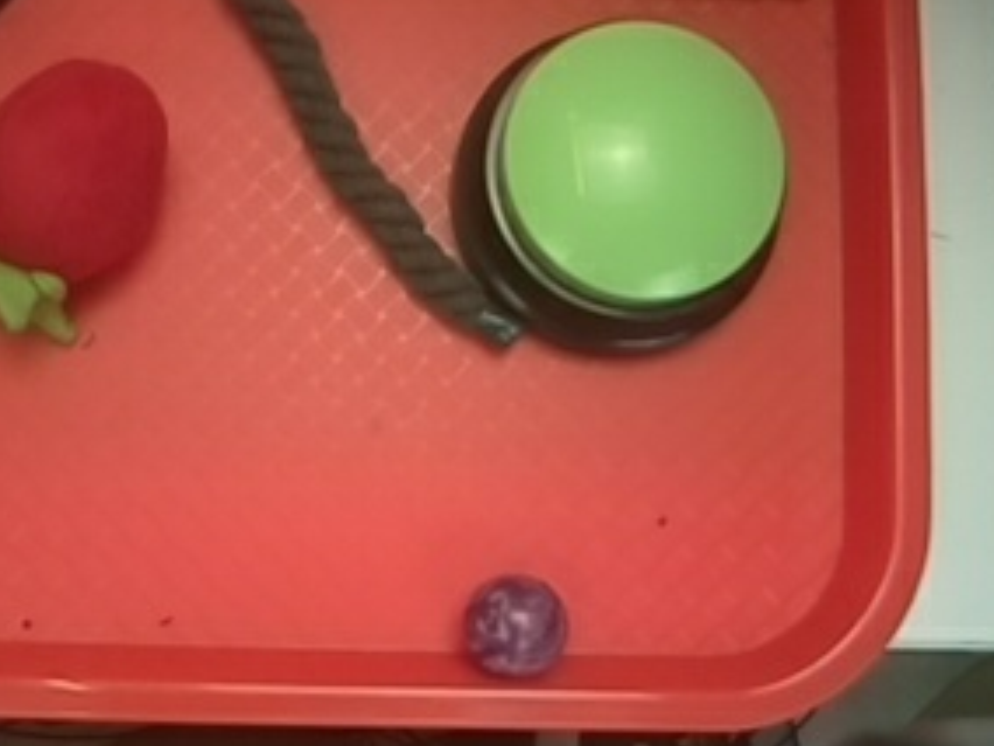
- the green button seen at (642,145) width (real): 71 millimeters
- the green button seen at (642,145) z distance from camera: 276 millimeters
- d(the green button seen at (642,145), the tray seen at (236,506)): 134 millimeters
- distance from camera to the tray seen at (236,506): 299 millimeters
